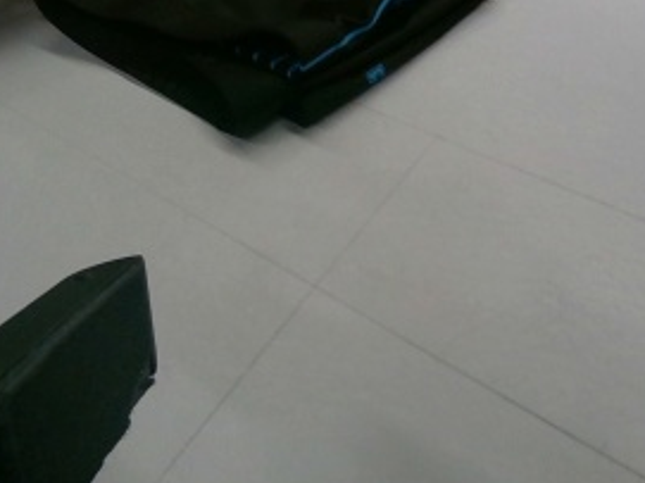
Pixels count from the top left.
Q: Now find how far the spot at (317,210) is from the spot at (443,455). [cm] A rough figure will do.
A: ~11 cm
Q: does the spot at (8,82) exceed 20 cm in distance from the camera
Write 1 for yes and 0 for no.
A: 1
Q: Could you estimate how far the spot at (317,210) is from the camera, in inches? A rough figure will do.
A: ~9 in
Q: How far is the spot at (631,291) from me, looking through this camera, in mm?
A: ~181 mm
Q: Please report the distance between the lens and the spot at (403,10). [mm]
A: ~260 mm
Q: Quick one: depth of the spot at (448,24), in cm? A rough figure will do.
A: ~27 cm
